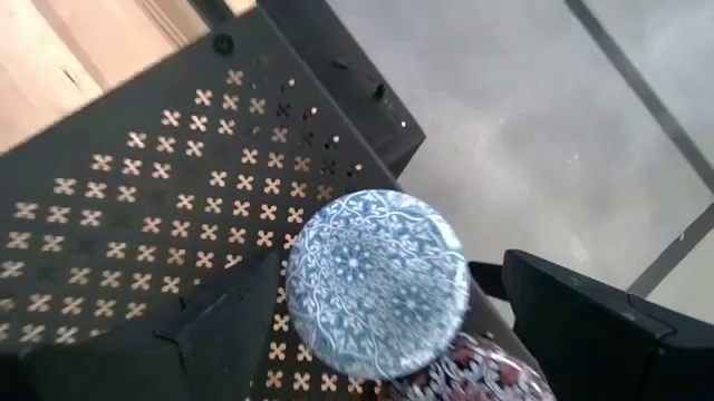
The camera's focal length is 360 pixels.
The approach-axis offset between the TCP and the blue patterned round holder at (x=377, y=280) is 0.2 inches.
